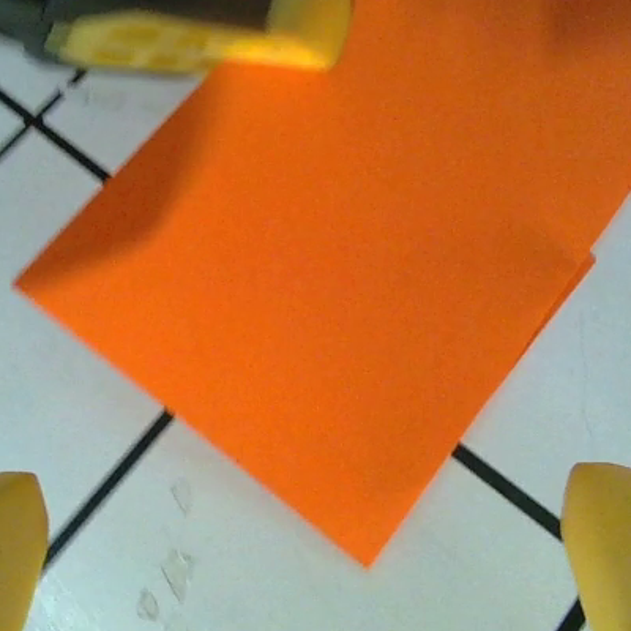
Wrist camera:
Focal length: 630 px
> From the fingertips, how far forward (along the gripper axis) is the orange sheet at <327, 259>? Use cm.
7.2cm
